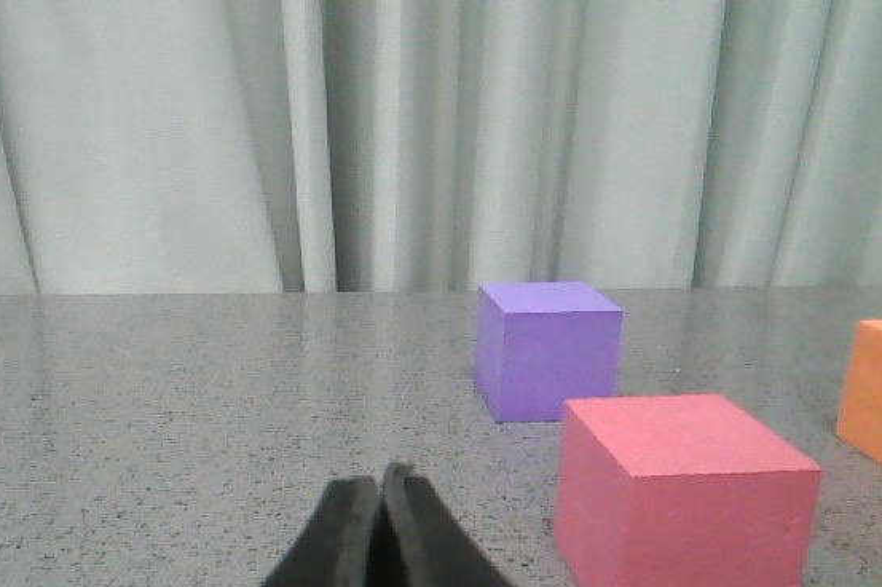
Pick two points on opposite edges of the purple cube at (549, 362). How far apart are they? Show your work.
Physical span ≈ 7.7 cm
Opposite edges: (549, 283), (549, 420)
Span in the image = 420 - 283 = 137 px
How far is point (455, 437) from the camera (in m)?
0.386
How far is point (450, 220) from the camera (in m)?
0.677
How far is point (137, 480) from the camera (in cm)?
34.5
